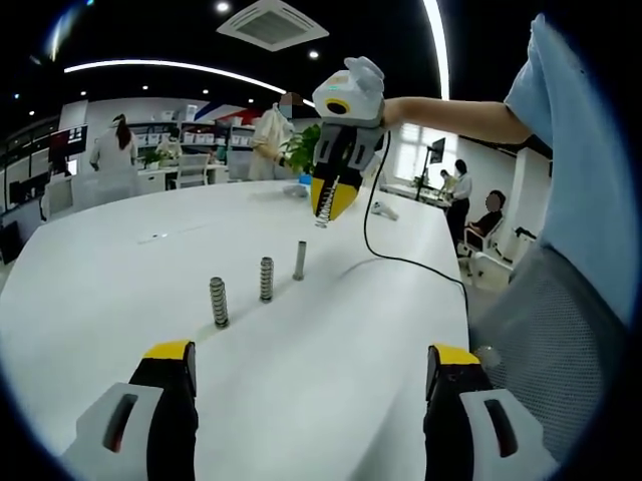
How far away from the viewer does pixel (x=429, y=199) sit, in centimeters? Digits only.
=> 274.4
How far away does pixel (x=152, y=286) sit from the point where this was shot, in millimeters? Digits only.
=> 229
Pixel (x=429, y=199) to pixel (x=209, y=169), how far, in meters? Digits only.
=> 3.347
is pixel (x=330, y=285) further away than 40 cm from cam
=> no
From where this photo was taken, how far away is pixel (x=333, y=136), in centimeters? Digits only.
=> 24.5
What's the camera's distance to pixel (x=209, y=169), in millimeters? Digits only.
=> 2800
